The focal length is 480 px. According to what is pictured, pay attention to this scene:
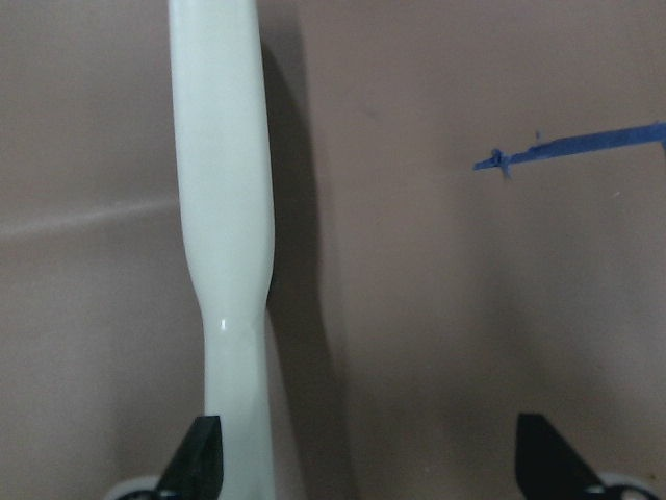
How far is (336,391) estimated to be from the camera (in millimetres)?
246

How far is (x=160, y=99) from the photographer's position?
267mm

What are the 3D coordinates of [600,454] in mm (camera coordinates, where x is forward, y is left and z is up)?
(247, -136, -104)

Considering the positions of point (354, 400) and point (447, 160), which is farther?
point (447, 160)

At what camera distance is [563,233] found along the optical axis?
26.4cm

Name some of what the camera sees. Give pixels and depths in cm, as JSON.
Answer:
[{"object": "brush", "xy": [224, 208], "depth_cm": 19.8}]

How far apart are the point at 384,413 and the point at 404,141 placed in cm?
14.6

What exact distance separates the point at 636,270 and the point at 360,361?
0.521 feet

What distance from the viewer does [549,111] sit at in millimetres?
275

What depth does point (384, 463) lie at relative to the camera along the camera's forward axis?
24.2 cm

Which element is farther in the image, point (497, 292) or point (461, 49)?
point (461, 49)

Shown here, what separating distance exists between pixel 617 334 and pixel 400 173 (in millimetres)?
145

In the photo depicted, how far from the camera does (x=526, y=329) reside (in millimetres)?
255

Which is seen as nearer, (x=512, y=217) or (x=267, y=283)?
(x=267, y=283)

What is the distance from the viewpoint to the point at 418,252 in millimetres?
259

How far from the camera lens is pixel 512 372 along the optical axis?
0.251 metres

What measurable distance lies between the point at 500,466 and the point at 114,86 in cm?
28.7

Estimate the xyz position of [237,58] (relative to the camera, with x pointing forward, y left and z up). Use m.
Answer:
(0.209, 0.042, 0.084)
